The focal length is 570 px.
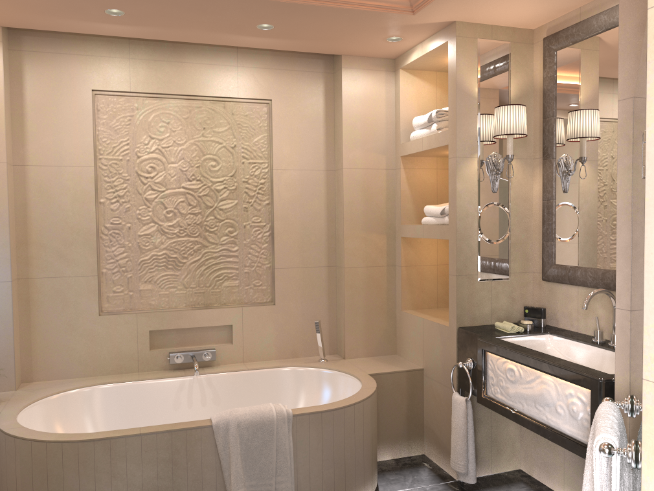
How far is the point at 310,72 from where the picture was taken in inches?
148

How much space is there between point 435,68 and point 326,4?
1139mm

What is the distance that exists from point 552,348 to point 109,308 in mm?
2509

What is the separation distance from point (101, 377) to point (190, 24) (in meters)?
2.07

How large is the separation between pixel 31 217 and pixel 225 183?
112 centimetres

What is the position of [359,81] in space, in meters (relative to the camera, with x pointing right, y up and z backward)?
(0.21, 1.06, -3.71)

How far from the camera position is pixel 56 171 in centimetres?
330

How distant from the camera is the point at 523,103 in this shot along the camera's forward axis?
10.5 ft

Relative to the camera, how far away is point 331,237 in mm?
3845

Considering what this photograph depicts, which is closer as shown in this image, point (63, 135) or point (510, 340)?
point (510, 340)

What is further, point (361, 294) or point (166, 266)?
point (361, 294)

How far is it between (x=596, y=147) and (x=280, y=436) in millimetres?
2034

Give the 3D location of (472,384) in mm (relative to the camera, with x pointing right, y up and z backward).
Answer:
(735, -703, -2903)

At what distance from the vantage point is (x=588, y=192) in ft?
9.30

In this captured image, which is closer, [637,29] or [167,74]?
[637,29]

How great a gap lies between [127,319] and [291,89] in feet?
5.79

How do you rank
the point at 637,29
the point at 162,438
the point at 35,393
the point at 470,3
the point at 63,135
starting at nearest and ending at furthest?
the point at 637,29 → the point at 162,438 → the point at 470,3 → the point at 35,393 → the point at 63,135

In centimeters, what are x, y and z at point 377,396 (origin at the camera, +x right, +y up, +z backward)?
(30, -90, -341)

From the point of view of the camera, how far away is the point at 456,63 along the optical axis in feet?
10.1

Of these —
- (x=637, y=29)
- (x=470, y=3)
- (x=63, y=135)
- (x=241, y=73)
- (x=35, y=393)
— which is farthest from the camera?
(x=241, y=73)

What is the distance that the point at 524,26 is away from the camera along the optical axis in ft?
10.4

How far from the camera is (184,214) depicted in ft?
11.7

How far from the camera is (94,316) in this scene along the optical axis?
3.39 metres
